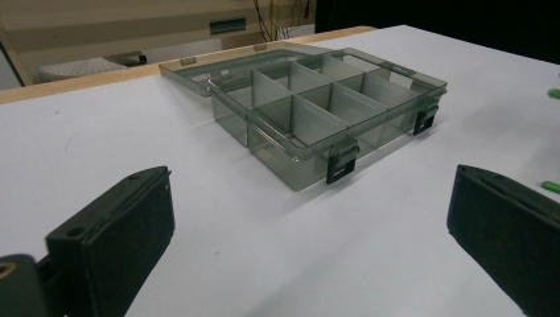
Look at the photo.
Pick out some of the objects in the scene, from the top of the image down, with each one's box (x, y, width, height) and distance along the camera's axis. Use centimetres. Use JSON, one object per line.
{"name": "clear plastic compartment box", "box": [160, 44, 286, 148], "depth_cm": 23.8}
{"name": "green object", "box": [542, 181, 18, 12], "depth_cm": 22.5}

